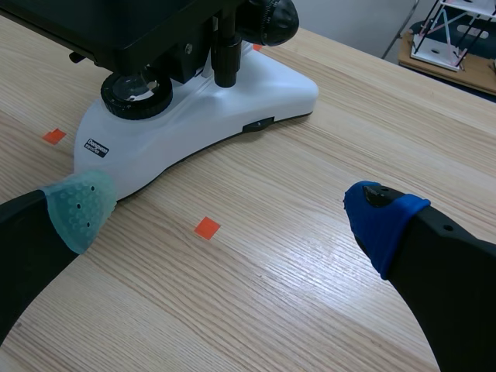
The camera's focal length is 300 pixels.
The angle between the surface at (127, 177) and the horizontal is 75 deg.
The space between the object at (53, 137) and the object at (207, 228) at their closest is 7.7 inches.
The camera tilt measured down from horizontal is 58 deg.
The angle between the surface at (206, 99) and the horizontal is 31 deg.
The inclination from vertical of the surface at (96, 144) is 70 deg.
